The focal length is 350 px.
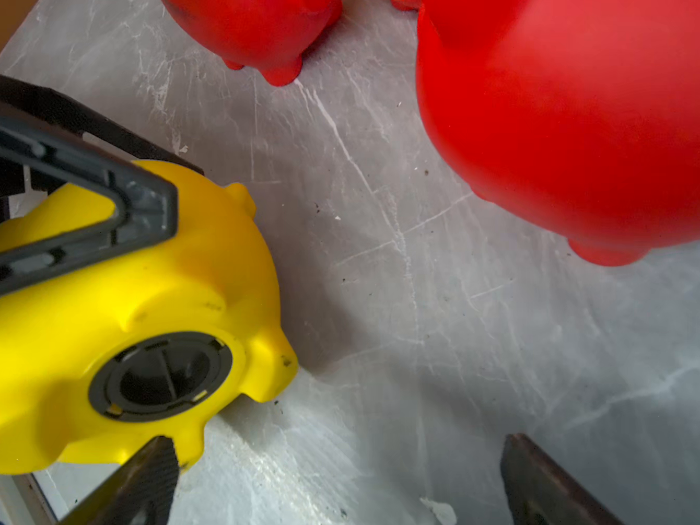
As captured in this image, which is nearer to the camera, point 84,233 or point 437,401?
point 84,233

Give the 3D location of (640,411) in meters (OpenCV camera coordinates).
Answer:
(0.100, 0.048, 0.125)

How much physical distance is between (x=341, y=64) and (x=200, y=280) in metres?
0.173

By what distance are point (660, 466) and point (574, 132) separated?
0.109 m

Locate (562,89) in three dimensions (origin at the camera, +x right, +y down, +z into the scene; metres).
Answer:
(0.048, -0.037, 0.081)

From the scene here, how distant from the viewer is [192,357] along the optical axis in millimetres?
117

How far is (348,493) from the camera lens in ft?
0.482

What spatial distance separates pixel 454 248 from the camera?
0.534 ft

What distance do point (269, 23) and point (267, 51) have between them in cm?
1.8

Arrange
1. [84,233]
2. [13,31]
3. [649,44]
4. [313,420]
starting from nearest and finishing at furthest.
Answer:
[649,44]
[84,233]
[313,420]
[13,31]

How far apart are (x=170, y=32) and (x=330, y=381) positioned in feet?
1.021

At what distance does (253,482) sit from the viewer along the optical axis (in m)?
0.161

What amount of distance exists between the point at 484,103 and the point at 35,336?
13.5 cm

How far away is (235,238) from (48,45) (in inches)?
17.50

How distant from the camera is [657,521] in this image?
4.58 inches

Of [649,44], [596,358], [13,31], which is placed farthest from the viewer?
[13,31]

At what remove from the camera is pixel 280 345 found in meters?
0.130

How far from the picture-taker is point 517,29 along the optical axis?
8.2cm

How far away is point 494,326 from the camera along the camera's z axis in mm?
148

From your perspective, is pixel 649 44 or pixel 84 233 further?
pixel 84 233

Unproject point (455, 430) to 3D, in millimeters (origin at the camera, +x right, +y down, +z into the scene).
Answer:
(41, 62, 141)

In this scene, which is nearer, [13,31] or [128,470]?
[128,470]

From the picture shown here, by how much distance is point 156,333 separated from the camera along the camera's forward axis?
103 mm
